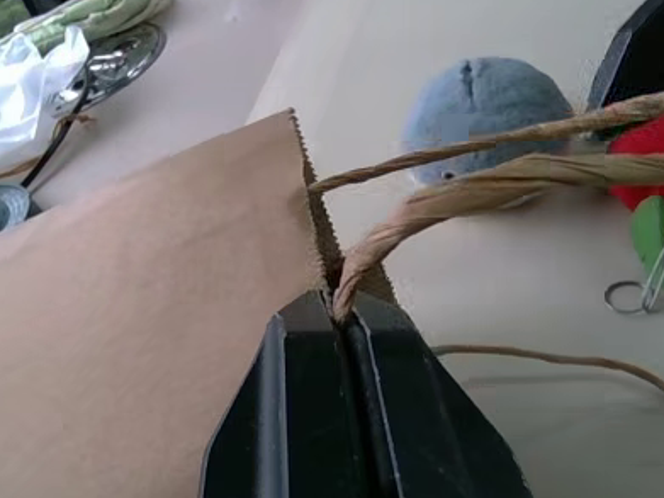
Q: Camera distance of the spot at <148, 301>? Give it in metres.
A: 0.15 m
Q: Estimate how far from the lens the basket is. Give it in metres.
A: I can't spot any basket.
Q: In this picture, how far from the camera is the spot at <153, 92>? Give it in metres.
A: 0.54 m
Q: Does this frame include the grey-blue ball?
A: yes
